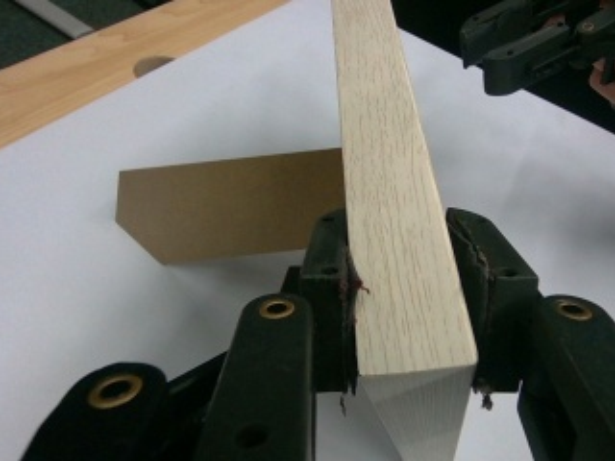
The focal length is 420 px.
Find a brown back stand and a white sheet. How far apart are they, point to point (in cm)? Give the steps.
Brown back stand: pixel (223, 204), depth ≈ 23.4 cm
White sheet: pixel (72, 310), depth ≈ 23.4 cm
Gap in the image plane ≈ 10.5 cm
Depth gap = 23.4 − 23.4 = 0.0 cm
Total distance = √(gap in the image plane² + depth gap²) = √(10.5² + 0.0²) = 10.5 cm
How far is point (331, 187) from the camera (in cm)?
22.9
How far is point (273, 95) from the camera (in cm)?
38.9
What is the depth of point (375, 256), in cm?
8.2
